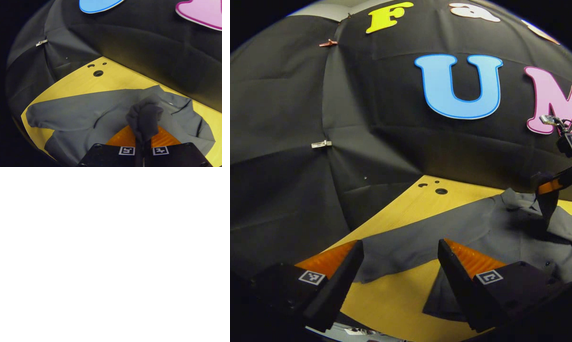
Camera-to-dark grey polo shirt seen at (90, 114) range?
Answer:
32.1 cm.
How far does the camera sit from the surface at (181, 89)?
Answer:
29.7 cm.
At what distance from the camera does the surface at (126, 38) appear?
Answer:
29.3 cm.
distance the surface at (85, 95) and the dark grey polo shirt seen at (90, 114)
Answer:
12.0 cm.
